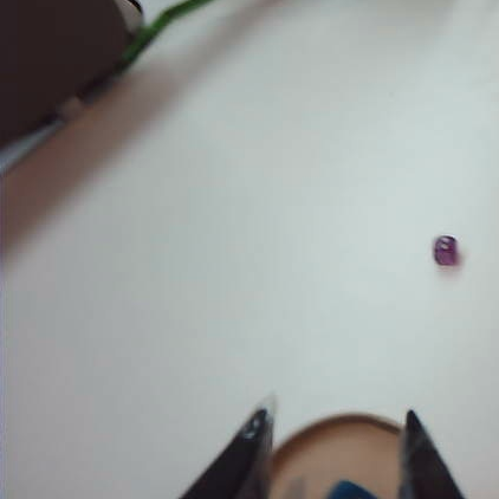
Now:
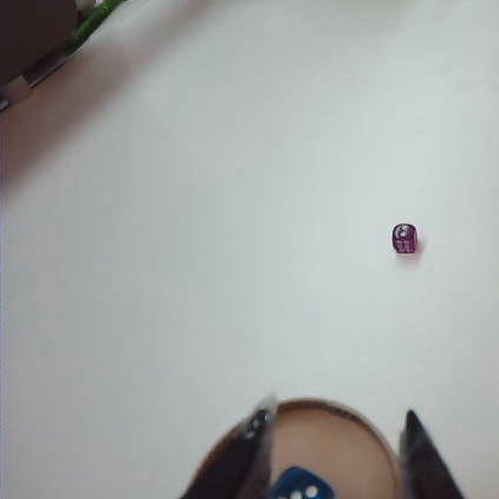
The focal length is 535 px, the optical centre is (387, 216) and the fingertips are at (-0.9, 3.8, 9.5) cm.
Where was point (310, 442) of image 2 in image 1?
[357, 456]
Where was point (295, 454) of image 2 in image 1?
[341, 468]
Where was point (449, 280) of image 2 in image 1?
[491, 292]
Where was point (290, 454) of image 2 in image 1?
[336, 467]
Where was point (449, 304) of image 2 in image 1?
[491, 316]
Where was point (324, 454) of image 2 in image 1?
[373, 469]
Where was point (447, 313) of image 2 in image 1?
[489, 326]
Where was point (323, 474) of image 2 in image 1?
[376, 492]
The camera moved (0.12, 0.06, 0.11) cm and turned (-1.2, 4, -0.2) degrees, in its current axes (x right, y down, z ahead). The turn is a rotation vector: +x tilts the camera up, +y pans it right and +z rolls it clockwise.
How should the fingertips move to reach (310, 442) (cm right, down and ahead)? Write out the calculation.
Match in image 1: (357, 456)
Lens distortion: small
Without the rotation = (357, 456) rotated by (1.2, -4, 0.2) degrees = (319, 444)
Disparity in x = 319 - 310 = 9 px, too small to triangulate
Depth ≈ 12.9 cm
Right of the camera = (x - centre x) × depth / focal length = (310 - 387) × 12.9 / 535 = -1.9 cm
Down from the camera = (y - centre y) × depth / focal length = (442 - 216) × 12.9 / 535 = 5.4 cm
Offset = (right, down, depth) - fingertips = (-1.9, 5.4, 12.9) - (-0.9, 3.8, 9.5) = (-1.0, 1.6, 3.4) cm
Between the fingers? no
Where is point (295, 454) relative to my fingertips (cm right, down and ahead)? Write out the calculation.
Match in image 1: (341, 468)
Lens distortion: small
Without the rotation = (341, 468) rotated by (1.2, -4, 0.2) degrees = (303, 456)
Disparity in x = 303 - 295 = 8 px, too small to triangulate
Depth ≈ 12.8 cm
Right of the camera = (x - centre x) × depth / focal length = (295 - 387) × 12.8 / 535 = -2.2 cm
Down from the camera = (y - centre y) × depth / focal length = (454 - 216) × 12.8 / 535 = 5.7 cm
Offset = (right, down, depth) - fingertips = (-2.2, 5.7, 12.8) - (-0.9, 3.8, 9.5) = (-1.3, 1.9, 3.3) cm
Between the fingers? no
